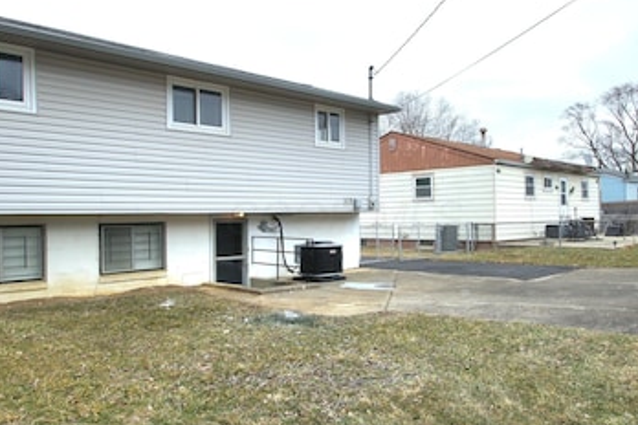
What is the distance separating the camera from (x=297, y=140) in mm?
12546

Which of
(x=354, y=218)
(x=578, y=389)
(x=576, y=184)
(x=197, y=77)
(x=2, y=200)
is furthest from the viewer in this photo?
(x=576, y=184)

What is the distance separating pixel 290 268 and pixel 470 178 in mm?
10852

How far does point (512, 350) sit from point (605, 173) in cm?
3394

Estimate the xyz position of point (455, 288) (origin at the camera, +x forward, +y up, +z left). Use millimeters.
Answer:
(10544, -1517, -2731)

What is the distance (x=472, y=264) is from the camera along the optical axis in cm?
1509

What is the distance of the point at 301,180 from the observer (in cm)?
1264

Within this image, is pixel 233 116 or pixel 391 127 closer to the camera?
pixel 233 116

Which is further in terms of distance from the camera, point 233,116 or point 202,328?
point 233,116

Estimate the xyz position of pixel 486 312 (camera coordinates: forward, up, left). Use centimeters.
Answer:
(786, -149, -250)

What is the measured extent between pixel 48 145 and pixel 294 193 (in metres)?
5.21

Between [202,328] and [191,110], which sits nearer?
[202,328]

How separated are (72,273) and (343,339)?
18.9 ft

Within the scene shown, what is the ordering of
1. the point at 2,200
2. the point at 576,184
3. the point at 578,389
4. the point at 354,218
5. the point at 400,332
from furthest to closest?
the point at 576,184 > the point at 354,218 > the point at 2,200 > the point at 400,332 > the point at 578,389

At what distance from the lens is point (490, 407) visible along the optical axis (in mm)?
4005

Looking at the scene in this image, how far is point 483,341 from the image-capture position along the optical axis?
235 inches

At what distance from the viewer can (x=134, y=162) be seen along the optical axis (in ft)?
32.9

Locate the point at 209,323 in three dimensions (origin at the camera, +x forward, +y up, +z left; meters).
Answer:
(7.20, -1.48, 1.43)

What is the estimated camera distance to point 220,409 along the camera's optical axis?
409cm

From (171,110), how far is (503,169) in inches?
553

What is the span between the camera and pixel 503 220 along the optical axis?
66.9 ft

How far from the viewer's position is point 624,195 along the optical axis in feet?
122

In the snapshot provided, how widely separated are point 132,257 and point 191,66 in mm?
3808
